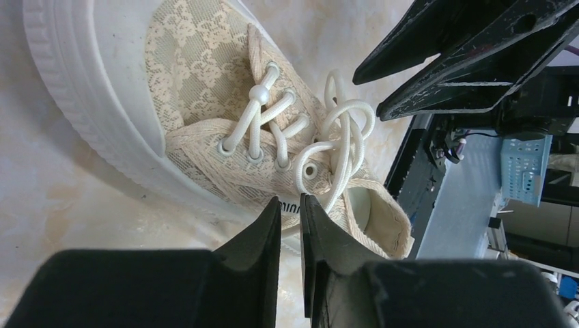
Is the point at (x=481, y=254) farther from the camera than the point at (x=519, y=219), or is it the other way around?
the point at (x=519, y=219)
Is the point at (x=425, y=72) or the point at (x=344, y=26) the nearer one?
the point at (x=425, y=72)
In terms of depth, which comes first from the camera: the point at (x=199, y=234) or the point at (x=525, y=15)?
the point at (x=525, y=15)
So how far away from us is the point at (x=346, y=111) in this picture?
0.164 m
